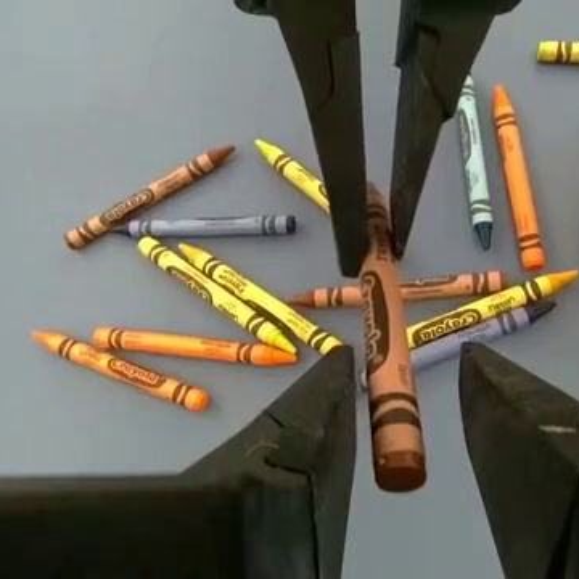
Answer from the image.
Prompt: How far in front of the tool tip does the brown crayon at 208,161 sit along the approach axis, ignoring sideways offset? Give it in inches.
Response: 6.3 inches.

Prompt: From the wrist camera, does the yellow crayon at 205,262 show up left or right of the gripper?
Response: Left.

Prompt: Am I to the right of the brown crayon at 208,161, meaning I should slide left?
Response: Yep.

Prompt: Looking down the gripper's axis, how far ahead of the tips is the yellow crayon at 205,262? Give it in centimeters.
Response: 12.7 centimeters.

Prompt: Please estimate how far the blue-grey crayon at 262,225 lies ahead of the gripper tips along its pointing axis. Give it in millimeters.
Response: 135 millimeters.

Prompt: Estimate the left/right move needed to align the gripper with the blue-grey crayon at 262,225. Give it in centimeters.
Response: Left: 5.3 centimeters.

